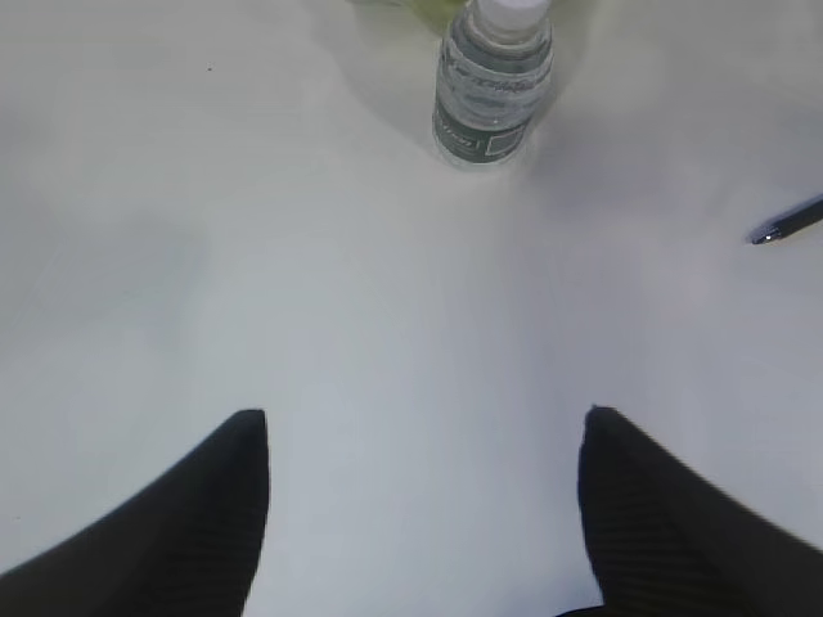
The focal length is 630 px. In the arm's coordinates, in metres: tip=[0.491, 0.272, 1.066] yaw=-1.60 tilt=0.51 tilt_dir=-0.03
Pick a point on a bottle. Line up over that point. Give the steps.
Bottle: at (495, 50)
Spot straight below the gripper: (417, 403)
Gap right in the image ≈ 0.033 m
Gap up in the image ≈ 0.165 m
Image right, in the arm's axes = (cos(yaw), sin(yaw)) = (cos(-1.60), sin(-1.60)) = (-0.029, -1.000)
Image up, in the arm's axes = (-sin(yaw), cos(yaw)) = (1.000, -0.029)
Move = gap right * image right + gap up * image up = 0.033 * (-0.029, -1.000) + 0.165 * (1.000, -0.029) = (0.164, -0.038) m
Target = tip + move = (0.491, 0.272) + (0.164, -0.038) = (0.655, 0.234) m
Length of the move = sqrt(0.164^2 + (-0.038)^2) = 0.168 m
Lined up already (within 0.02 m)? 0.168 >= 0.02, so no
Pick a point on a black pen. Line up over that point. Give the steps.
Black pen: at (795, 221)
Spot straight below the gripper: (417, 403)
Gap right in the image ≈ 0.246 m
Gap up in the image ≈ 0.121 m
Image right, in the arm's axes = (cos(yaw), sin(yaw)) = (cos(-1.60), sin(-1.60)) = (-0.029, -1.000)
Image up, in the arm's axes = (-sin(yaw), cos(yaw)) = (1.000, -0.029)
Move = gap right * image right + gap up * image up = 0.246 * (-0.029, -1.000) + 0.121 * (1.000, -0.029) = (0.114, -0.250) m
Target = tip + move = (0.491, 0.272) + (0.114, -0.250) = (0.605, 0.022) m
Length of the move = sqrt(0.114^2 + (-0.250)^2) = 0.275 m
Lined up already (within 0.02 m)? 0.275 >= 0.02, so no
